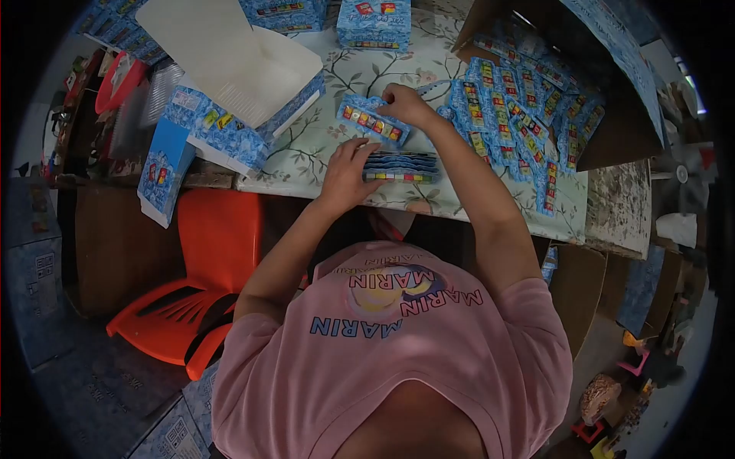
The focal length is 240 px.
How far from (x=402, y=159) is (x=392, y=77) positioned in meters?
0.22

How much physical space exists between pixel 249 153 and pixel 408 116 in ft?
0.97

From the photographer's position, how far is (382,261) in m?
0.36

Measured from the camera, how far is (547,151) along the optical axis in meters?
0.42

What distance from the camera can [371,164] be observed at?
0.38 m

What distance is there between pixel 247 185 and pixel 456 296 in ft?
1.43

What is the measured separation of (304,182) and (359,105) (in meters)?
0.19

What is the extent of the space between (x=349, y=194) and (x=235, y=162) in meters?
0.24

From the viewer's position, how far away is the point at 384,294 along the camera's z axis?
10.35 inches

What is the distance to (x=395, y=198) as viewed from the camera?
443 mm

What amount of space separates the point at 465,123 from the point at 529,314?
1.247ft

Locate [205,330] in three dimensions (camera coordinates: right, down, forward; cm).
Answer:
(-35.7, 20.9, 41.0)

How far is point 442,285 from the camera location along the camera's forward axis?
252mm

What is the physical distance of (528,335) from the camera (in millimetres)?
167

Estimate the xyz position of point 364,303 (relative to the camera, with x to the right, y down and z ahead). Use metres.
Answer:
(-0.001, 0.072, 0.249)

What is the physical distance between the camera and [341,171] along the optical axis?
0.36m

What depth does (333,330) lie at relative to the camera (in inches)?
8.54

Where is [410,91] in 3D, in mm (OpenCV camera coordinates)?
(77, -251, 343)
